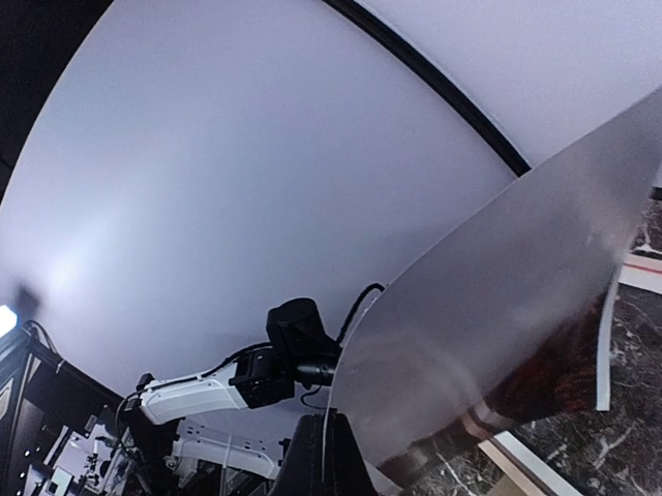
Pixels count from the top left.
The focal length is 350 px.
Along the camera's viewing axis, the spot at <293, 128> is 64.0 cm out.
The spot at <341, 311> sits 73.5 cm from the camera.
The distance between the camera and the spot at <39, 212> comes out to 58.3 cm.
